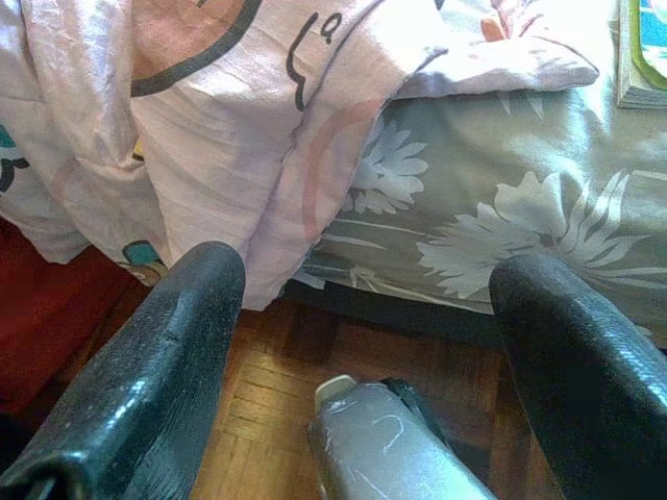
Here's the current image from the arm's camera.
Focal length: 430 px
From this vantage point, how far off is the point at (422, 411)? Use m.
About 0.268 m from the camera.
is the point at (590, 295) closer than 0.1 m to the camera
Yep.
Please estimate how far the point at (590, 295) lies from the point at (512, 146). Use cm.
I get 24.8 cm.
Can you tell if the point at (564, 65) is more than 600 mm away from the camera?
Nope.
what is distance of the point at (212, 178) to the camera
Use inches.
It's roughly 11.9 in from the lens.
